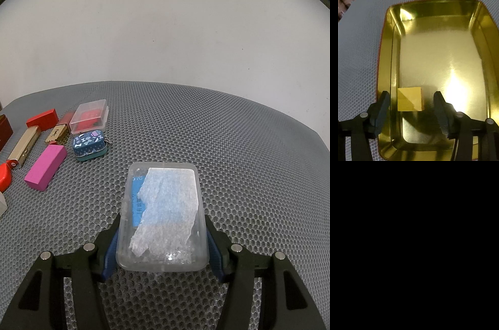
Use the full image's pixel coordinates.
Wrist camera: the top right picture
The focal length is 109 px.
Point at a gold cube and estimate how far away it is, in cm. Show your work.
Location: (409, 99)
Edges: (409, 87), (410, 111)
Size in pixels = √((410 - 409)² + (111 - 87)²) = 24 px
Physical size ≈ 2.8 cm
Distance = focal length × physical size / size in pixels = 109 × 2.8 / 24 = 12.7 cm
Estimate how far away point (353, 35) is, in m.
0.22
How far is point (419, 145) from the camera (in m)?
0.13
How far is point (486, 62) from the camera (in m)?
0.15
